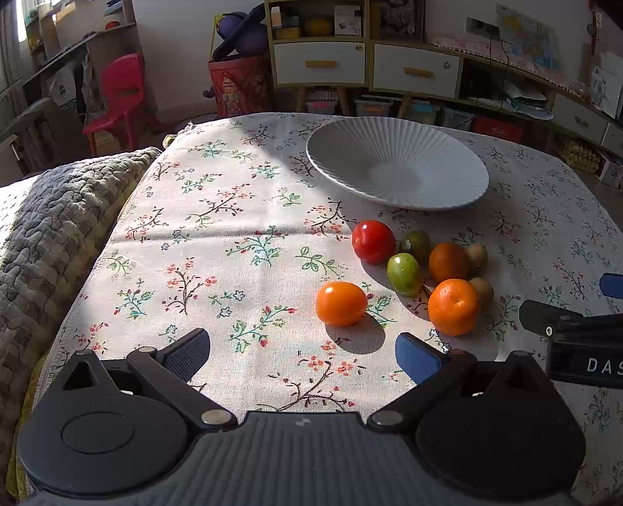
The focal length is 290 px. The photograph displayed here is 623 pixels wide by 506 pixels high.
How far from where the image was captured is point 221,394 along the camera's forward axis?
169 millimetres

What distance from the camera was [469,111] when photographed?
1003 mm

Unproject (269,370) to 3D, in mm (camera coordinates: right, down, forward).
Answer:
(-22, 67, 180)

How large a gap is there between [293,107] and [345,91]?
26.9 cm

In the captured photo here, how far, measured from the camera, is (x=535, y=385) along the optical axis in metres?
0.061

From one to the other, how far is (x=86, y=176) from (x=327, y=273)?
0.331 metres

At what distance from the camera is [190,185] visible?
322mm

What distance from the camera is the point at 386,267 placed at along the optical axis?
23.4 centimetres

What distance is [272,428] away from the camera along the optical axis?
2.24 inches

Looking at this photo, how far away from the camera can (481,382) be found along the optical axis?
79 mm

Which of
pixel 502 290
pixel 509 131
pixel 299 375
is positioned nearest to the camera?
pixel 299 375

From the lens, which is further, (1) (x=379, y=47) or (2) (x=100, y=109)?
(2) (x=100, y=109)

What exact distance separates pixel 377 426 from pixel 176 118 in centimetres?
171.1

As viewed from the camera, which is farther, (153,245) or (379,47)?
(379,47)

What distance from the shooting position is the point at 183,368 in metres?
0.109

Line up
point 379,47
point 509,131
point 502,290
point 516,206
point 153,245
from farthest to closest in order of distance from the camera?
1. point 509,131
2. point 379,47
3. point 516,206
4. point 153,245
5. point 502,290

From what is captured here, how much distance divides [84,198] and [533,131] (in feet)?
5.602

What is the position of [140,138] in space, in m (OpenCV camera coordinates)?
(-0.801, -0.630, 1.170)

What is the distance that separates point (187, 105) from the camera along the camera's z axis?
1.308 meters

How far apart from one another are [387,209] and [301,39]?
98.3 cm

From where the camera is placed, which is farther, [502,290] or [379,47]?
[379,47]

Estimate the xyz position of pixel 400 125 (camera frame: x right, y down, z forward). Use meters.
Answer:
(0.132, -0.190, 0.344)

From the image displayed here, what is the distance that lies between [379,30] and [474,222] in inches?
43.40
